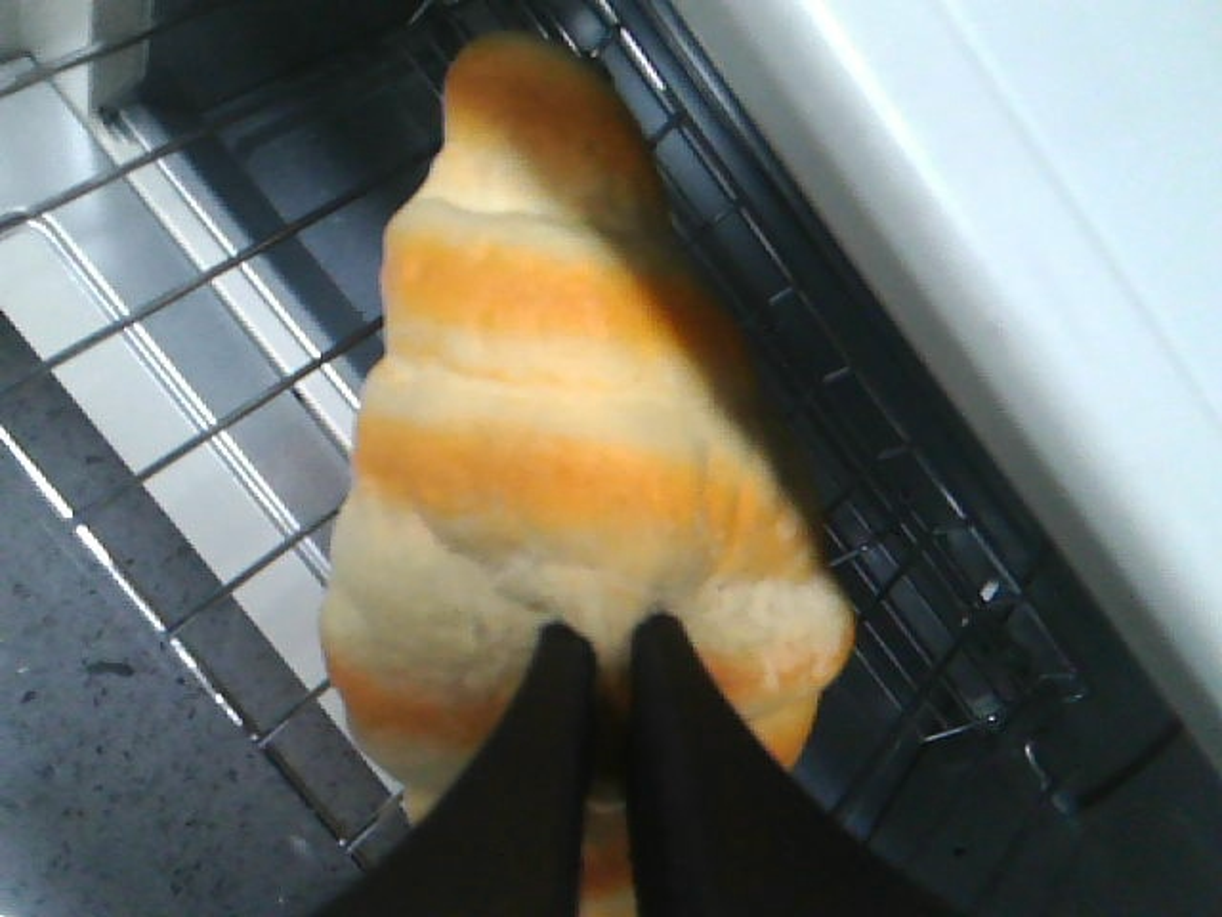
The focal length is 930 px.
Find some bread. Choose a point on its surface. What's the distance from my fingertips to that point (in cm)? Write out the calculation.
Where the fingertips would meet: pixel (623, 692), depth ≈ 11.7 cm
Bread: pixel (569, 457), depth ≈ 12.2 cm
Ahead = object depth − fingertip depth = 12.2 − 11.7 = 0.5 cm
Right of the fingertips ≈ -0.7 cm
Down from the fingertips ≈ -2.9 cm
Straight-line distance = √(ahead² + right² + down²) = √(0.5² + (-0.7)² + (-2.9)²) = 3.0 cm
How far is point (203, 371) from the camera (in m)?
0.206
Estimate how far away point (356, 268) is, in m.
0.230
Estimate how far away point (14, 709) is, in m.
0.205
